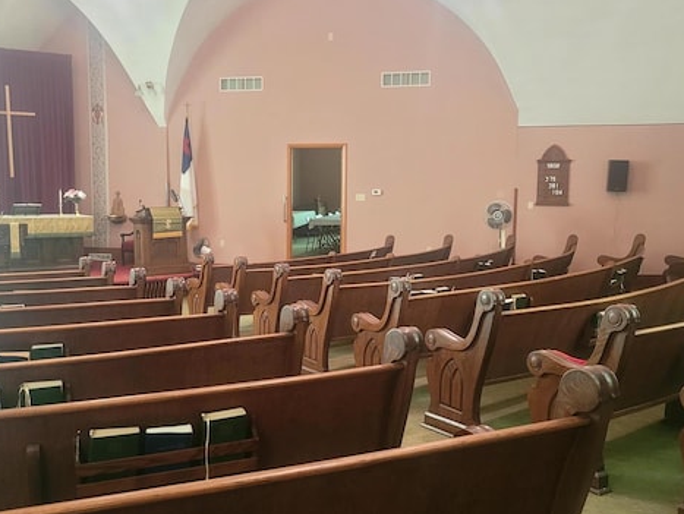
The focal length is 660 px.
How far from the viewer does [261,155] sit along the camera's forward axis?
9.85m

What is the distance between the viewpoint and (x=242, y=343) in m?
2.47

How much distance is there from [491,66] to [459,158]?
1246 millimetres

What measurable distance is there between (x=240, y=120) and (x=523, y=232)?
14.3ft

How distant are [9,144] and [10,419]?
951cm

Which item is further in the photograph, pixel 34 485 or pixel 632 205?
pixel 632 205

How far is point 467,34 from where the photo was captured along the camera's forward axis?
29.2 feet

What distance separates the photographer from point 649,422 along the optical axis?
369 centimetres

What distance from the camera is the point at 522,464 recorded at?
1674 mm

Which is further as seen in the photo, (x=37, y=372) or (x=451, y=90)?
(x=451, y=90)

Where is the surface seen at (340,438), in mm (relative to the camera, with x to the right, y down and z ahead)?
(-5, 587, 2124)

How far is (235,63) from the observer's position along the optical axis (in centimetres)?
980

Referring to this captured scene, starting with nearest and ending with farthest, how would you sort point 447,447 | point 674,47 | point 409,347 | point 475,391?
point 447,447
point 409,347
point 475,391
point 674,47

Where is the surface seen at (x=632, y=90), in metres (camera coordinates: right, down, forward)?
(3.43, -1.98, 8.11)

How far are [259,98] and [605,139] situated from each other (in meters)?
4.75

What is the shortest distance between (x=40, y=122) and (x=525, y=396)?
8.89m

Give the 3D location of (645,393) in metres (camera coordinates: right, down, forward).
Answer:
(1.37, 0.62, 3.04)

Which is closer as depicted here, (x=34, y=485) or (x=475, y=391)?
(x=34, y=485)

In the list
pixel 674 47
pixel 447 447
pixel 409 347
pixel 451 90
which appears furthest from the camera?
pixel 451 90

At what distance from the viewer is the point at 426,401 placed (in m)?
3.97

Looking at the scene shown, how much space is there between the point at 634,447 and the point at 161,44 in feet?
27.4

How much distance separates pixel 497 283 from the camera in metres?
5.16

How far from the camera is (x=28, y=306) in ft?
11.3
